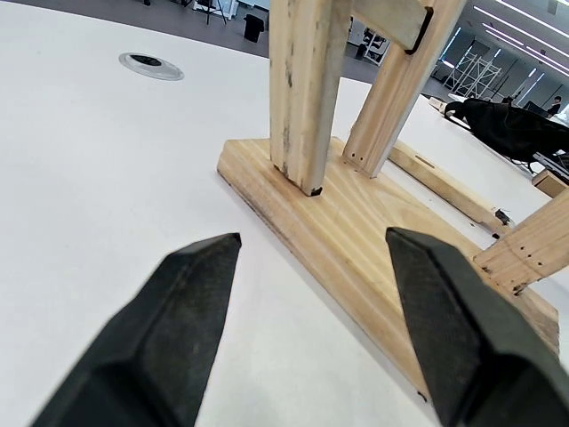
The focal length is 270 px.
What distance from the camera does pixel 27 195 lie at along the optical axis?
136 millimetres

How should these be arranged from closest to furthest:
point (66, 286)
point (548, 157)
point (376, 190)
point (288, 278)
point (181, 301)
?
1. point (181, 301)
2. point (66, 286)
3. point (288, 278)
4. point (376, 190)
5. point (548, 157)

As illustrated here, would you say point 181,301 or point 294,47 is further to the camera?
point 294,47

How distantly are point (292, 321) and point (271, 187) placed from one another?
8.6cm

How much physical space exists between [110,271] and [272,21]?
0.15m

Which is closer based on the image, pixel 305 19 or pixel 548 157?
pixel 305 19

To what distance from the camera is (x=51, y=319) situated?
0.349 feet

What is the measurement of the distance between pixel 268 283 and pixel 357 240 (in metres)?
0.06

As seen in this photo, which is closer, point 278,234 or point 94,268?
point 94,268

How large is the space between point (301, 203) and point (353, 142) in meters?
0.11

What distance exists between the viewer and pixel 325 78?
145 mm

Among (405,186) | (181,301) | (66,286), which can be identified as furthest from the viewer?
(405,186)

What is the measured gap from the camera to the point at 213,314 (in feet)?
0.25

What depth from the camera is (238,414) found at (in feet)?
0.34

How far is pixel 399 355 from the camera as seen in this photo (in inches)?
5.63

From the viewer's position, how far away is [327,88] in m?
0.15

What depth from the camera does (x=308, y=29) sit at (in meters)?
0.13

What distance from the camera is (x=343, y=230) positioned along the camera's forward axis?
0.17m

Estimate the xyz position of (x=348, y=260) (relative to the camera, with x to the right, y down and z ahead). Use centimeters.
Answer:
(2.8, 1.9, 15.4)

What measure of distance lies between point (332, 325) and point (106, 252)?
12.4 centimetres

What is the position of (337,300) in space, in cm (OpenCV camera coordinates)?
(2.3, 4.4, 16.3)

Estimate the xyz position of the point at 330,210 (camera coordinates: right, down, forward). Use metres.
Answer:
(0.021, -0.012, 0.184)

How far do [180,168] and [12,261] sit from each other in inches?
4.26
